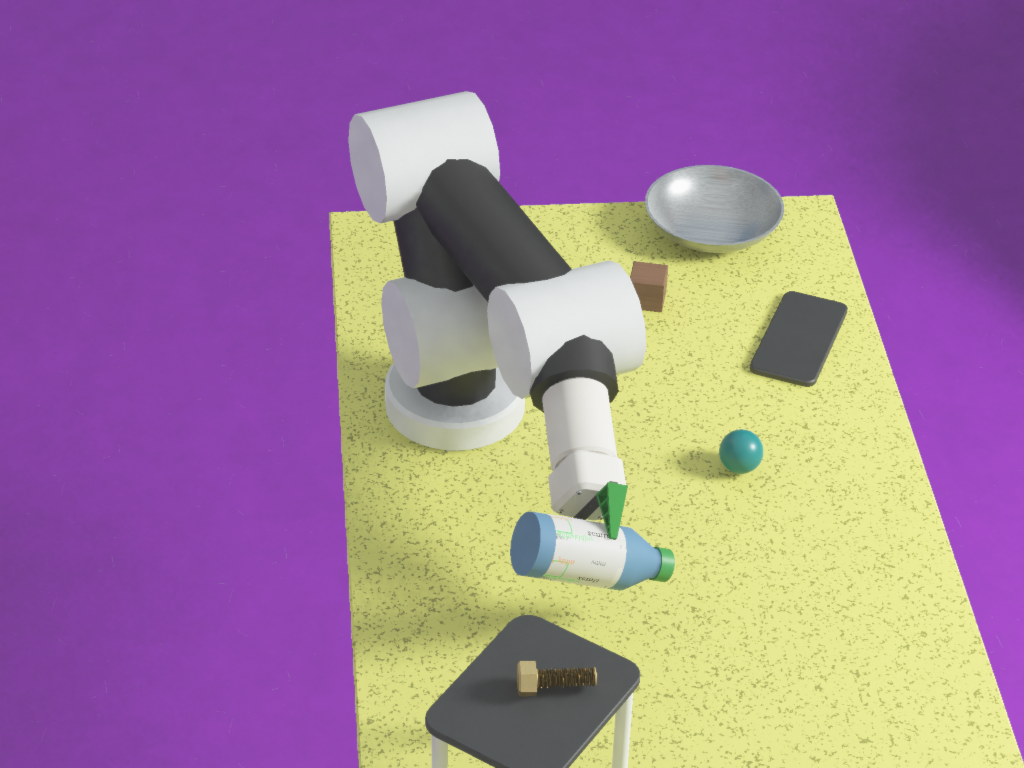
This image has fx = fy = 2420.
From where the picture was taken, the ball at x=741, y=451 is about 2.29 m away.
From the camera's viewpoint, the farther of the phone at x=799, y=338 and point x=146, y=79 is point x=146, y=79.
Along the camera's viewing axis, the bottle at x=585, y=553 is 2.06 m out.
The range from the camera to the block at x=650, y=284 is 2.49 m.
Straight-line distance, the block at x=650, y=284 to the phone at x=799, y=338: 0.16 m.
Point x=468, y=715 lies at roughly 1.89 m from the camera.
